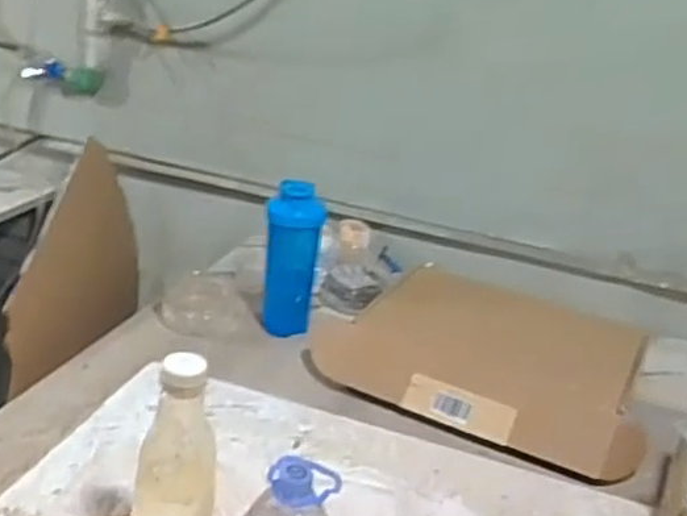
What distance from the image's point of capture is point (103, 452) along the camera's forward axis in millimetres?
984

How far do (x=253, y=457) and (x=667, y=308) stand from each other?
80.5 centimetres

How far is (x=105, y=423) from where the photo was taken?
1.035 metres

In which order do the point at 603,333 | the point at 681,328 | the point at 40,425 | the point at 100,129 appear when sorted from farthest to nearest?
the point at 100,129
the point at 681,328
the point at 603,333
the point at 40,425

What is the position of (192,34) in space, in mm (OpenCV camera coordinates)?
(-285, -421, 1618)

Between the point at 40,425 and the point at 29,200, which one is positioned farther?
the point at 29,200

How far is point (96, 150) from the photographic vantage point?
1453 millimetres

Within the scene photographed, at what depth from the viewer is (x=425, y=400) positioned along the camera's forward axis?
1099 mm

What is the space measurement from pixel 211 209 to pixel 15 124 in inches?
18.09

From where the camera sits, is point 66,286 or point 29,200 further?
point 29,200

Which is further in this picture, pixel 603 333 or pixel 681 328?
pixel 681 328

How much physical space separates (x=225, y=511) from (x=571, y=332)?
55.9 cm

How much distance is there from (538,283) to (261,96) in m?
0.661

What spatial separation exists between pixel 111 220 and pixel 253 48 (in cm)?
47.4

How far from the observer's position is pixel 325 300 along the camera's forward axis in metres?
1.461

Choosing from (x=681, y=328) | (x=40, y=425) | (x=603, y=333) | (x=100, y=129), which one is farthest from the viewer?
(x=100, y=129)

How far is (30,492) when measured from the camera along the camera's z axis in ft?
2.976

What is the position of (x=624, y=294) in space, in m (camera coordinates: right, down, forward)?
(0.483, 0.062, 1.528)

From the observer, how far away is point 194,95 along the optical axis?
1.690m

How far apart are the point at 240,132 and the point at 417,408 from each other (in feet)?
2.839

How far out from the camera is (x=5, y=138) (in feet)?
6.015

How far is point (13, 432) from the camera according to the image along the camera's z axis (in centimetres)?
100.7

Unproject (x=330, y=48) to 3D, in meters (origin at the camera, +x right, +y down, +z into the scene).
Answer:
(-0.026, -0.414, 1.707)
